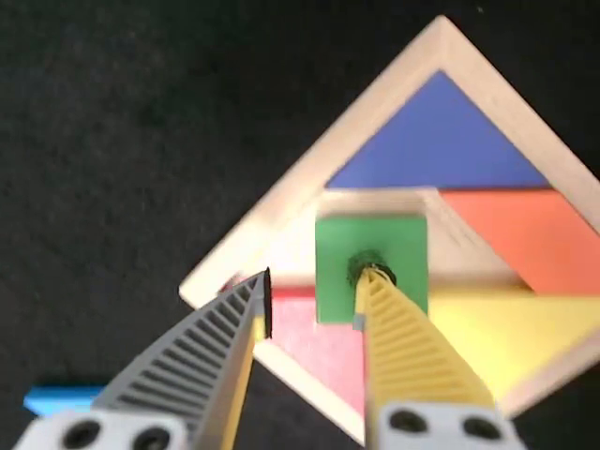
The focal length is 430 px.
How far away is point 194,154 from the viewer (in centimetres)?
13.3

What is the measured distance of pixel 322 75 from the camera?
122mm

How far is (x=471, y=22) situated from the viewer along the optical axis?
115mm

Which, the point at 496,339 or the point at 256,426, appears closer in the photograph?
the point at 496,339

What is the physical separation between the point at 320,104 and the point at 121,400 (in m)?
0.091

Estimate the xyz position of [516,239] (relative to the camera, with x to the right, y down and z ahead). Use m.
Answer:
(0.069, 0.006, 0.131)

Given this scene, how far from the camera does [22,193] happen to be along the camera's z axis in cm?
14.1

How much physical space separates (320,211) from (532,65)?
7.2 centimetres

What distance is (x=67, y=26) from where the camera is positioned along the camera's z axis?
0.403ft

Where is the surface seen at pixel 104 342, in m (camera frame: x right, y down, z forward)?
(-0.068, 0.045, 0.157)

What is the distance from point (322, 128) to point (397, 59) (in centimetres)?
2.8

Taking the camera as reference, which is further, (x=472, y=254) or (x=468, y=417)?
(x=472, y=254)

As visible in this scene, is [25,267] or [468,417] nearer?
[468,417]

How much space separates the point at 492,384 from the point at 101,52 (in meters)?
0.166

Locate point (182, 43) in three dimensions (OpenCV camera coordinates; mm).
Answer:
(-31, -50, 122)

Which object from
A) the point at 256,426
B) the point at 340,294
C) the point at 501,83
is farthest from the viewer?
the point at 256,426

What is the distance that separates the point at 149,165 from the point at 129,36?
1.47 inches

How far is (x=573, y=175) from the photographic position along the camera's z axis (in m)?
0.125

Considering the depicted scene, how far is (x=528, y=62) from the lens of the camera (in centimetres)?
11.8

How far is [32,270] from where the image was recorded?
150mm

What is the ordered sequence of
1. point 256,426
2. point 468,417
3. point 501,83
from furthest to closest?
point 256,426, point 501,83, point 468,417

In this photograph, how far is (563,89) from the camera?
0.119 m

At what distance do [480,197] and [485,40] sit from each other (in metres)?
0.044
